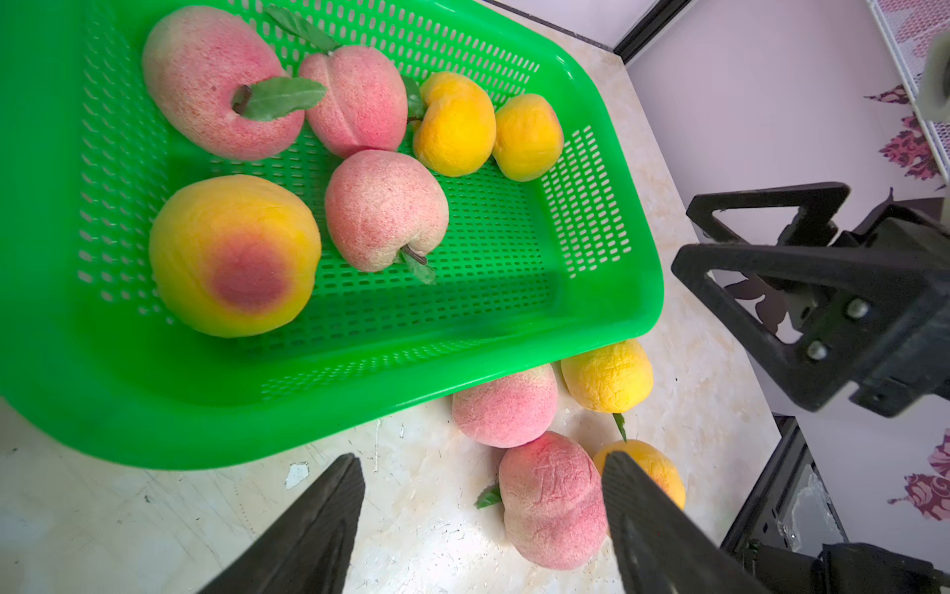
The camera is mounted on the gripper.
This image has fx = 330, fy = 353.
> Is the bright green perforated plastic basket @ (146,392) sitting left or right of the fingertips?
Left
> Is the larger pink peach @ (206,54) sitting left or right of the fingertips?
Left
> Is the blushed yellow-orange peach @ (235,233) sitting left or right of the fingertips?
Left
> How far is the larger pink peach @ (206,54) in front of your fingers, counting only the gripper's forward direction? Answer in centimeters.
Around 13.3 centimeters
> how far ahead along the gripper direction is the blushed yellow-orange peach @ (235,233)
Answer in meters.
Around 0.074 meters
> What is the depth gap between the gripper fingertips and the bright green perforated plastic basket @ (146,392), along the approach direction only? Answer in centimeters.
Around 2.1 centimeters
